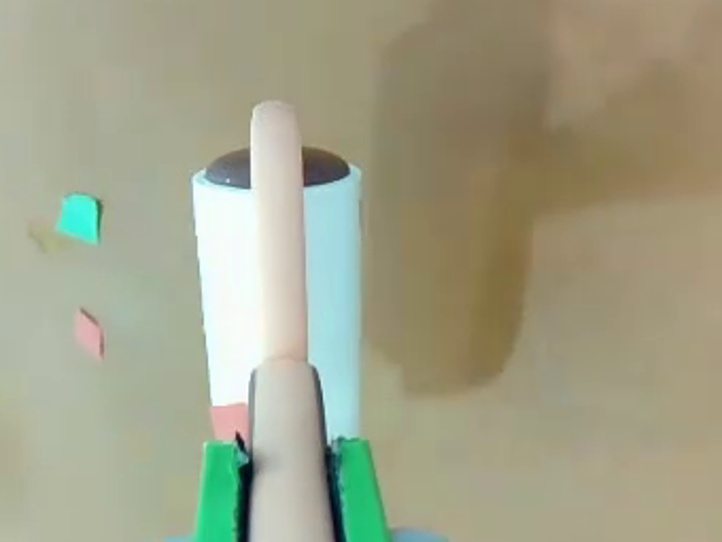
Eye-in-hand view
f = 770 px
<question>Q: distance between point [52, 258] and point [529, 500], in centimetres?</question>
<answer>About 27.6 centimetres</answer>
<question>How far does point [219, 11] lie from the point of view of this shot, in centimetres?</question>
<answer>About 29.1 centimetres</answer>
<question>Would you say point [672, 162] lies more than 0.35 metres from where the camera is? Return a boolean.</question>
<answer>False</answer>
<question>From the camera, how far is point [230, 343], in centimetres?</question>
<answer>About 18.3 centimetres</answer>
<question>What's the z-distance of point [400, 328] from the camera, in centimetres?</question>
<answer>About 27.6 centimetres</answer>
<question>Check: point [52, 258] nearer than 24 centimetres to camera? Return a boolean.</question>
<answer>False</answer>
